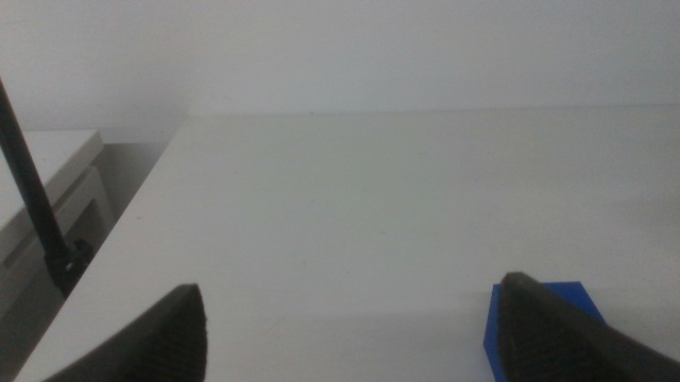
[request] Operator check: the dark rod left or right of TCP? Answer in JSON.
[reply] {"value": "left"}
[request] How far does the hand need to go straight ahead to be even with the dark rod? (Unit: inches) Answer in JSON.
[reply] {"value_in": 11.2}
